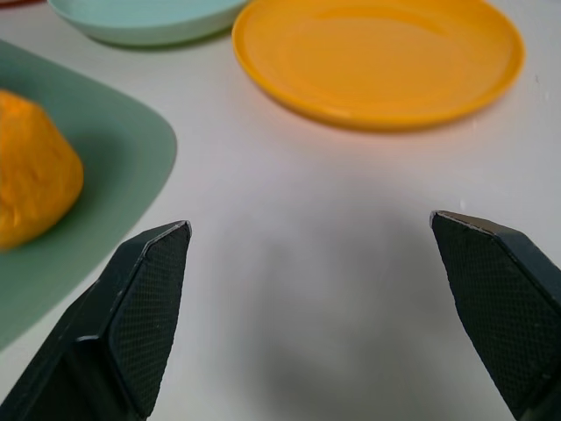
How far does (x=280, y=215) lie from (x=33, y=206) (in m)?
0.106

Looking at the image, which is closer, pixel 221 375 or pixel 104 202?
pixel 221 375

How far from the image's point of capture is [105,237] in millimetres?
167

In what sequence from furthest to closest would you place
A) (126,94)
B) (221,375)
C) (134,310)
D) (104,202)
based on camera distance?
(126,94), (104,202), (221,375), (134,310)

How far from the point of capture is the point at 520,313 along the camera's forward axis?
65mm

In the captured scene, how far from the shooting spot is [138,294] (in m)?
0.066

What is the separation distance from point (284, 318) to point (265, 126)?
0.123 meters

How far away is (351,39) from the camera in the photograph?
26.9cm

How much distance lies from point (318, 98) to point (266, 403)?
0.178 metres

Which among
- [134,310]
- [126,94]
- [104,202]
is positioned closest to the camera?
[134,310]

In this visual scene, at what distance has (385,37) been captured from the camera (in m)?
0.270

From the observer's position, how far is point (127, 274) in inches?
2.56

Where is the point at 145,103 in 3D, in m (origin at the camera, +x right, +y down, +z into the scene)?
(-0.088, -0.073, 0.234)

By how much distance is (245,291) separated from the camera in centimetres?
14.7

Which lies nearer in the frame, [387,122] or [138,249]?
[138,249]

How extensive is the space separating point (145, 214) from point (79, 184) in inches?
1.31

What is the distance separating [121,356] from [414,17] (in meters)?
0.322

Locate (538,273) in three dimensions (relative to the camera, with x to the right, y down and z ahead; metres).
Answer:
(0.049, 0.012, 0.064)

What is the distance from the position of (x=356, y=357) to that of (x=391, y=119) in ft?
0.435

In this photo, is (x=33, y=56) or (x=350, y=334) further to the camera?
(x=33, y=56)

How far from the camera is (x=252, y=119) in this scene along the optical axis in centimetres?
22.0

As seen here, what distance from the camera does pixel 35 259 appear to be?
0.160 meters

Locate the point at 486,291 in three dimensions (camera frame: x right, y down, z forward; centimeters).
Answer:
(4.6, 1.8, 7.5)
